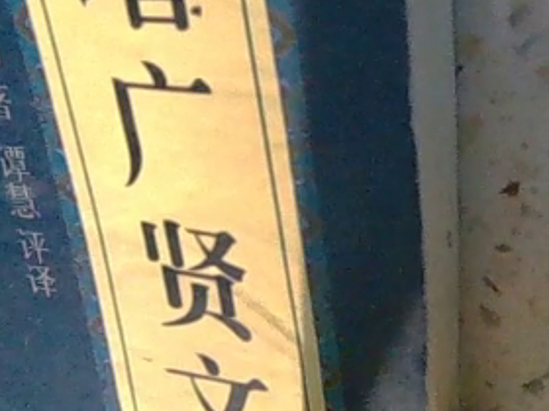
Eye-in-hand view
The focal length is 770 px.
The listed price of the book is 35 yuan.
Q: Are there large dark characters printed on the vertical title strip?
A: Yes, large dark characters are printed on the strip.
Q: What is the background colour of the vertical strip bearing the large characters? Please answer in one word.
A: Yellow
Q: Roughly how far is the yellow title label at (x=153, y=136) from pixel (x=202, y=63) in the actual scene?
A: 0.011 m.
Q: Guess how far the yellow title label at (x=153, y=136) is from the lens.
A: 0.082 m.
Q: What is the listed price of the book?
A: 35 yuan
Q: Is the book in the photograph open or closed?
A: Closed
